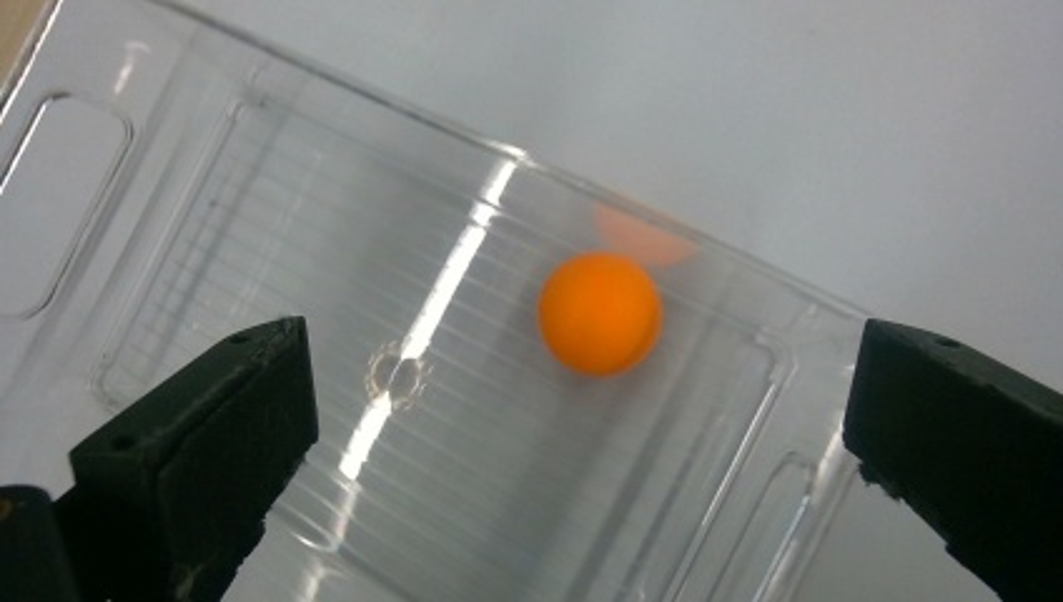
The breadth of the small orange ball at column 600, row 299 is about 1.5 in.
The small orange ball at column 600, row 299 is at a depth of 6.6 in.
